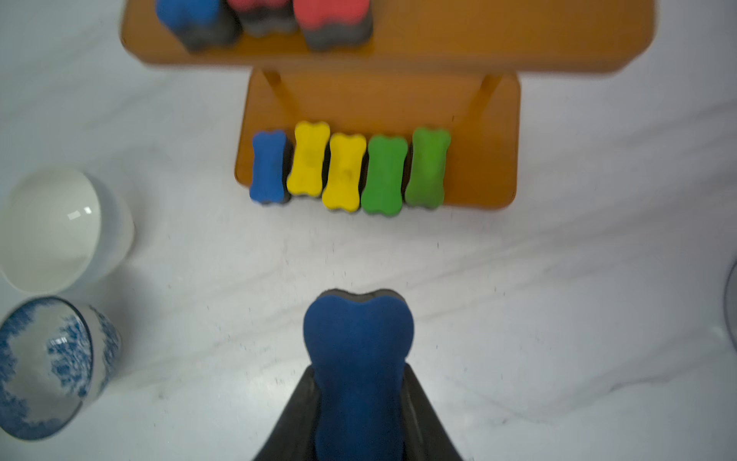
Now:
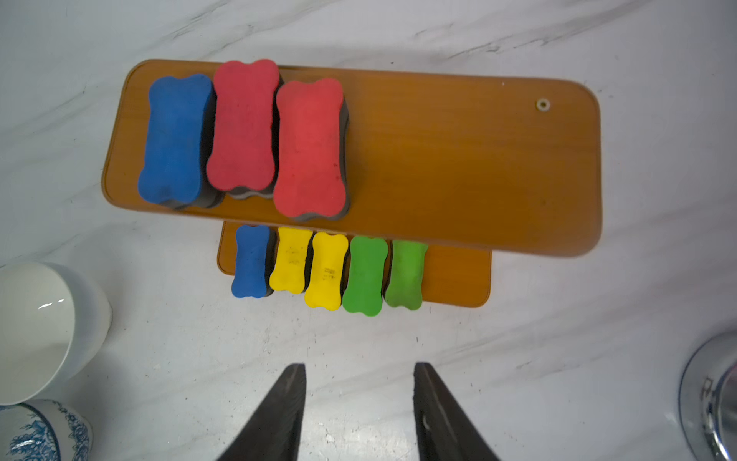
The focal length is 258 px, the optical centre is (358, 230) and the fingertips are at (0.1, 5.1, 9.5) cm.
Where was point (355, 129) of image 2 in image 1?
out of view
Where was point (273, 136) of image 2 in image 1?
out of view
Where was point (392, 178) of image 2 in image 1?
[417, 5]
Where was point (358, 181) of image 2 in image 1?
[382, 1]
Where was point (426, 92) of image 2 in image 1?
out of view
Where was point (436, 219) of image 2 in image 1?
[466, 41]
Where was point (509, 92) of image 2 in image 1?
out of view
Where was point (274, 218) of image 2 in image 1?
[294, 50]
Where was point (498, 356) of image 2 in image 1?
[523, 260]
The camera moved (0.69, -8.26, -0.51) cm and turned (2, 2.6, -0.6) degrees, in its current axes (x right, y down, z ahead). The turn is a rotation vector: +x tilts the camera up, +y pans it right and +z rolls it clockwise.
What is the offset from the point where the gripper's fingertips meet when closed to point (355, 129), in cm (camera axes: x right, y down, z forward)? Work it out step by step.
Match in image 1: out of view, so can't triangulate
Depth by eye ~ 15.9 cm
Right of the camera ~ -0.2 cm
Down from the camera ~ -5.8 cm
From the fingertips = (right, down, depth) - fingertips = (-0.2, -5.8, 15.9) - (0.1, 5.1, 9.5) = (-0.3, -10.9, 6.4) cm
Between the fingers? no
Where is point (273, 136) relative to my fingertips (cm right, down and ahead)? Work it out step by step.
Match in image 1: out of view, so can't triangulate
Depth by eye ~ 14.3 cm
Right of the camera ~ -4.7 cm
Down from the camera ~ -4.8 cm
From the fingertips = (right, down, depth) - fingertips = (-4.7, -4.8, 14.3) - (0.1, 5.1, 9.5) = (-4.8, -9.9, 4.8) cm
Between the fingers? no
